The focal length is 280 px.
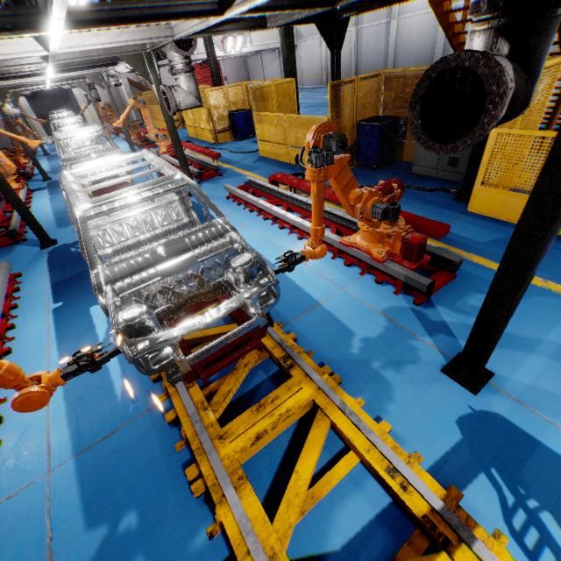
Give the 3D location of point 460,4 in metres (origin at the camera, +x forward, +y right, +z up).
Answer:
(17.97, 11.54, 17.66)

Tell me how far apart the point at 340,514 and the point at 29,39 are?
278 inches

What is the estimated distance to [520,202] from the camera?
489 centimetres

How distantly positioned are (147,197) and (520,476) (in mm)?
4557

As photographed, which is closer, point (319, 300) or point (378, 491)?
point (378, 491)

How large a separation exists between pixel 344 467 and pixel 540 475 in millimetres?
1548

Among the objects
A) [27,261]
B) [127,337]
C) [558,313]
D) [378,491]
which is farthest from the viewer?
[27,261]

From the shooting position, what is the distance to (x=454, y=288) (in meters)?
4.00

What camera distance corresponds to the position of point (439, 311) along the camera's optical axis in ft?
12.2

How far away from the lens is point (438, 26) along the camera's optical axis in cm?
1919

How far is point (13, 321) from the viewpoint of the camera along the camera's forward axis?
4758 millimetres

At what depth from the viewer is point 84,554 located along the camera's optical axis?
2.24 metres

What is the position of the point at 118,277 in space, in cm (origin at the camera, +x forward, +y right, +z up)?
(304, -175, 3)

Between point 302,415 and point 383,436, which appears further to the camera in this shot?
point 302,415

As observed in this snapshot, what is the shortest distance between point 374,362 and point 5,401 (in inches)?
179

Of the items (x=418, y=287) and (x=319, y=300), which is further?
(x=319, y=300)

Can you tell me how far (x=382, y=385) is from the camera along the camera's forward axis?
9.89ft

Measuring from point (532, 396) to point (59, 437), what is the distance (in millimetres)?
4883

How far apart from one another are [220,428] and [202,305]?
5.76ft

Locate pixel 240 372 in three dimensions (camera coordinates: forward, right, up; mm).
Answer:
(3180, -452, -1038)

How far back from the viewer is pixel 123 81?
22.8 meters

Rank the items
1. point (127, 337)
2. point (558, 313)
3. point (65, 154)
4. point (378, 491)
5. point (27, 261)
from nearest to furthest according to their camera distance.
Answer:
1. point (378, 491)
2. point (127, 337)
3. point (558, 313)
4. point (27, 261)
5. point (65, 154)

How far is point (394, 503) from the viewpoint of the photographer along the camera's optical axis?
7.32 feet
